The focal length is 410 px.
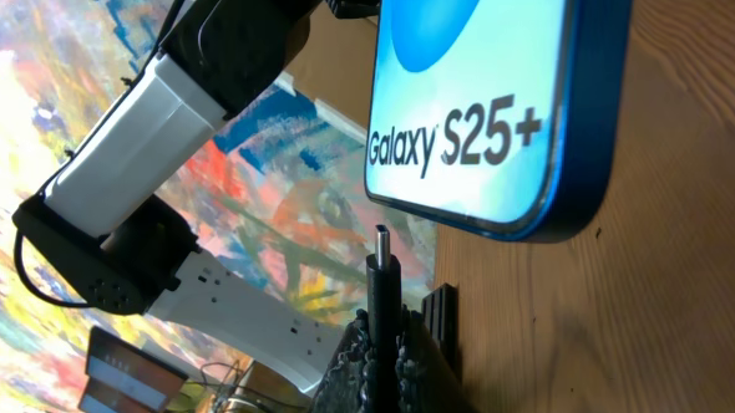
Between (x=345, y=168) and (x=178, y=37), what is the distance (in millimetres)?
779

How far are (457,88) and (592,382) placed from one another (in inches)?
15.43

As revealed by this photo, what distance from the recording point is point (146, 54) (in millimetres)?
897

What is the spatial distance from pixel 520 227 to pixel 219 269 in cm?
40.0

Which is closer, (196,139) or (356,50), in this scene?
(196,139)

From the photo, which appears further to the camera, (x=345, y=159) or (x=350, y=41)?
(x=345, y=159)

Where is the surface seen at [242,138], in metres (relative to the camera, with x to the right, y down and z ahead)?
(-0.308, -0.167, 0.998)

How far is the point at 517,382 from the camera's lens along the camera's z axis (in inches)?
16.95

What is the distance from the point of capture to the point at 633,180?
17.32 inches

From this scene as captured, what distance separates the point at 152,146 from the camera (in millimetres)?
268

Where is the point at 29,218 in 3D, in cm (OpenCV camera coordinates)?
(-24.9, 0.9, 29.9)

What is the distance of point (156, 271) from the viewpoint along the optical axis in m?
0.366

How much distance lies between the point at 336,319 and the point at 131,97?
1199mm

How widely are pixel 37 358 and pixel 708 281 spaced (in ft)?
8.219

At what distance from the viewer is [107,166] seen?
0.282m

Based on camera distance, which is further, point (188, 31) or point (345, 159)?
point (345, 159)

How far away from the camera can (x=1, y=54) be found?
3.119 feet

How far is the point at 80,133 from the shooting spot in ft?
3.425

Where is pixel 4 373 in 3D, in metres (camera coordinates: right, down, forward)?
(-1.828, 0.844, 2.059)

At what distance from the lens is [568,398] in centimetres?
37.0

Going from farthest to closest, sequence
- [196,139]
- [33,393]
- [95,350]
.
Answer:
[33,393] → [95,350] → [196,139]

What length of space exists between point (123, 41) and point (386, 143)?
3.367ft

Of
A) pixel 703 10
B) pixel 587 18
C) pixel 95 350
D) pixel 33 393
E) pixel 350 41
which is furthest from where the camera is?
pixel 33 393
